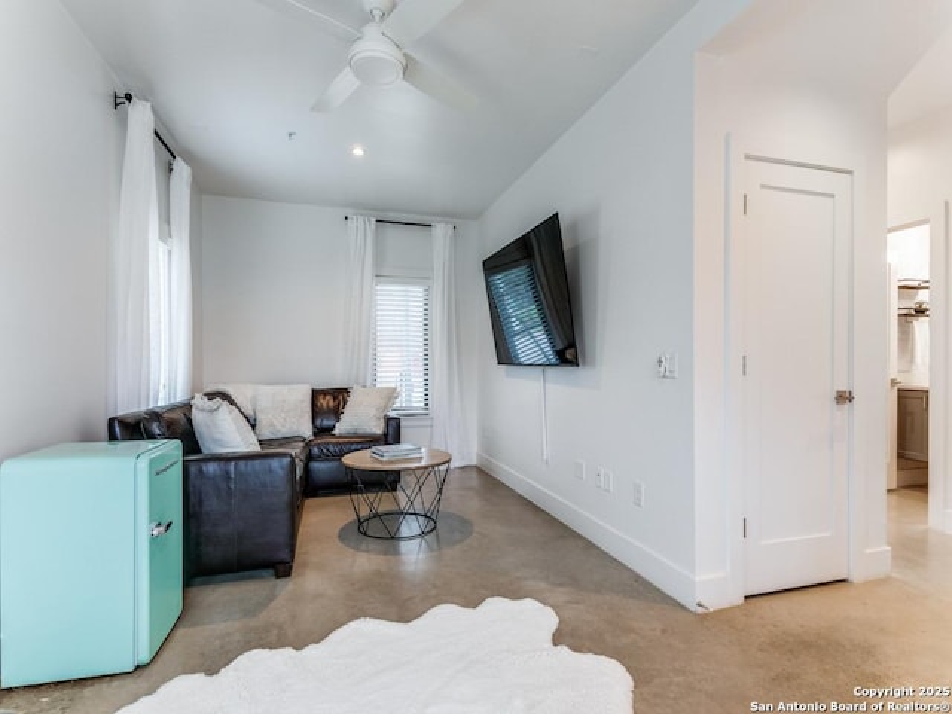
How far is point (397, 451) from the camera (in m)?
3.35
